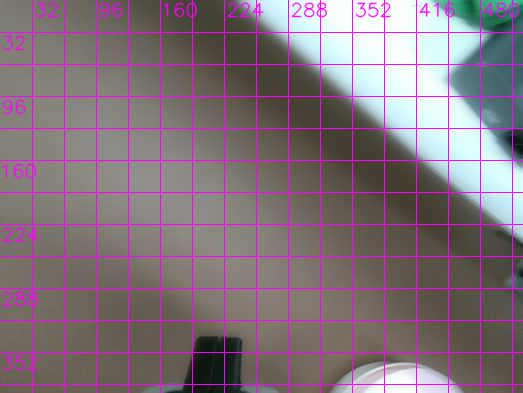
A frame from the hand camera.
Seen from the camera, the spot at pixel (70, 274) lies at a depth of 0.385 meters.
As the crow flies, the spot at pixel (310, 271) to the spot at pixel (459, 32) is 0.279 meters.
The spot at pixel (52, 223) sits 0.385 meters from the camera.
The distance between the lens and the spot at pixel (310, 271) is 0.423 meters.
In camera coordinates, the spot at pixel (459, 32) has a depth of 0.471 meters.
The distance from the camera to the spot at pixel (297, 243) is 0.422 meters.
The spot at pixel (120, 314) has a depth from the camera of 0.391 meters.
